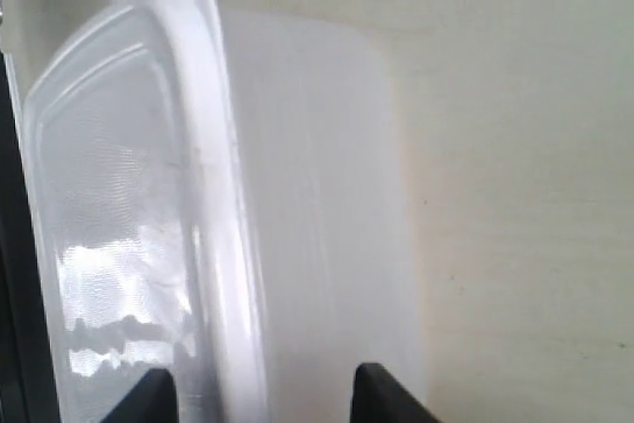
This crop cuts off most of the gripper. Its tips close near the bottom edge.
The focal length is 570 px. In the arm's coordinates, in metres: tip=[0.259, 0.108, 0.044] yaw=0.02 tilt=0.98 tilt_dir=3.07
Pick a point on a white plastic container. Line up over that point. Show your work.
White plastic container: pixel (219, 209)
Where the gripper would land: (422, 350)
Offset right in the image ≈ -0.014 m
Offset up in the image ≈ 0.039 m
Image right, in the arm's axes = (cos(yaw), sin(yaw)) = (cos(0.02), sin(0.02)) = (1.000, 0.020)
Image up, in the arm's axes = (-sin(yaw), cos(yaw)) = (-0.020, 1.000)
Move = offset right * image right + offset up * image up = -0.014 * (1.000, 0.020) + 0.039 * (-0.020, 1.000) = (-0.015, 0.039) m
New position = tip + move = (0.259, 0.108) + (-0.015, 0.039) = (0.244, 0.147) m
Length of the move = sqrt((-0.015)^2 + 0.039^2) = 0.042 m
Lined up to begin with (within 0.02 m)? 0.042 >= 0.02, so no
